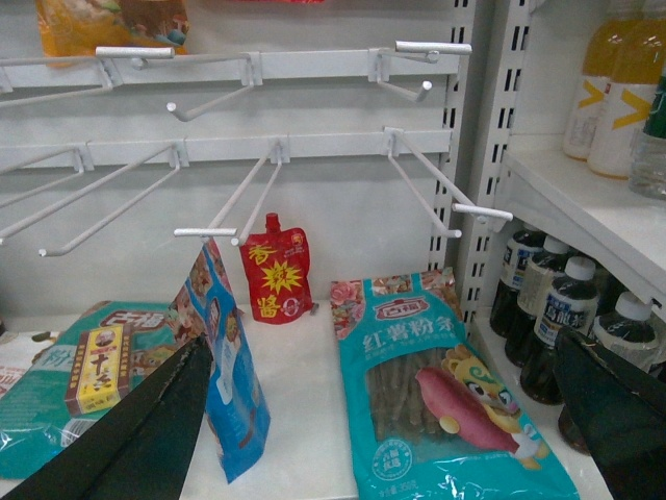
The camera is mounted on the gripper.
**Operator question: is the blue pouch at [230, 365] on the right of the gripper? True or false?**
false

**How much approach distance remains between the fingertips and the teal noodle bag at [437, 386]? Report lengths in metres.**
About 0.251 m along the axis.

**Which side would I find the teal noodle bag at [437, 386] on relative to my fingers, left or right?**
That's right.

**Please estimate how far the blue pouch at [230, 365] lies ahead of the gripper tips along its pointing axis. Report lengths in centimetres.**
22.5 cm along the approach axis.

